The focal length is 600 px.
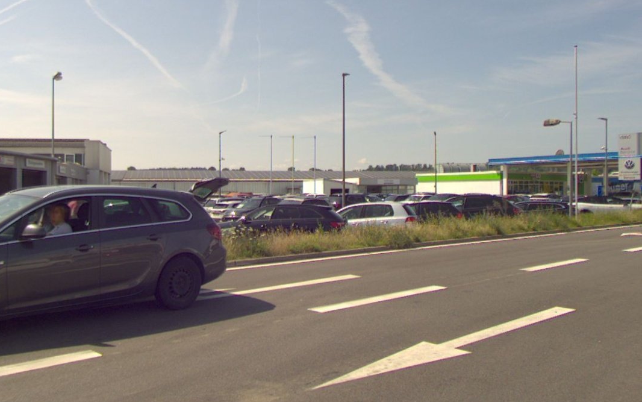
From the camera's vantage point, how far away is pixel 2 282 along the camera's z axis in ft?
17.8

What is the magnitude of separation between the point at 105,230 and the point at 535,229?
17905 millimetres

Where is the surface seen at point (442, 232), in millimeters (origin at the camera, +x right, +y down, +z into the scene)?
(3264, 844, 17370)

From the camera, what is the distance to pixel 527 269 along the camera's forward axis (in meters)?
12.0

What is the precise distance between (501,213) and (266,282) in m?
12.3

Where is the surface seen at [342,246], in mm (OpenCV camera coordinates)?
(444, 985, 13917)

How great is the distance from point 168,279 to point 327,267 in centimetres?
472

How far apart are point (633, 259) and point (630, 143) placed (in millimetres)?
25509

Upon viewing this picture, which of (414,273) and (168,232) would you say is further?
(414,273)

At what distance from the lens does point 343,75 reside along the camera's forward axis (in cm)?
3272

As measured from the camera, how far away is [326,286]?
9.18 meters

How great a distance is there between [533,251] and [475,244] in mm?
1790

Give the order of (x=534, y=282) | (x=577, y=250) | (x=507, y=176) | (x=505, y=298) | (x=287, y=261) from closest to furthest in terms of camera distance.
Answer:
(x=505, y=298)
(x=534, y=282)
(x=287, y=261)
(x=577, y=250)
(x=507, y=176)

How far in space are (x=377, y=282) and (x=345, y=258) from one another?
2821 mm

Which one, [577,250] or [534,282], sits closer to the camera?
[534,282]

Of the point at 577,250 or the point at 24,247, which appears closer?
the point at 24,247

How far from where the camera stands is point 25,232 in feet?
19.1

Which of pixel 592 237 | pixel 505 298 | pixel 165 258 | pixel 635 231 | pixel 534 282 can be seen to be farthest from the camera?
pixel 635 231

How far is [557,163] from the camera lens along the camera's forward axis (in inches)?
3233

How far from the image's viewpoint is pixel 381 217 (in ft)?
64.0

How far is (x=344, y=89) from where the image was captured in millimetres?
32755

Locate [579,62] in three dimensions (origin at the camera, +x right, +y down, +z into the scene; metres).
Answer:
(11.33, -5.96, 29.03)

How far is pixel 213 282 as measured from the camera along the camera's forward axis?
296 inches
